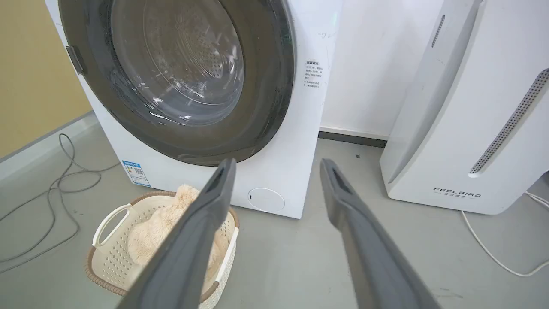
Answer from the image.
The surface at 119,231 vs the surface at 105,186: is the first one nearer the camera? Reply YES or NO. Answer: YES
Range to the surface at 109,293? Roughly is fine. Answer in a sentence. Answer: The depth of the surface at 109,293 is 50cm.
Distance of the surface at 72,139 from camera < 200cm? Reply YES or NO. Answer: YES
So how much further back is the surface at 361,77 than the surface at 199,80, then? Roughly is fine. Answer in a sentence. Answer: The distance from the camera to the surface at 361,77 minus the distance to the surface at 199,80 comes out to 34cm.
How far are the surface at 105,186 and the surface at 109,293 from each other? Roughly is fine. Answer in a sentence. Answer: In the real scene, the surface at 105,186 and the surface at 109,293 are separated by 42cm, point to point.
What's the length of the vector from the surface at 39,62 to the surface at 72,139? Roughly is fine. Answer in a sentence. Answer: From the surface at 39,62 to the surface at 72,139 it is 36cm.
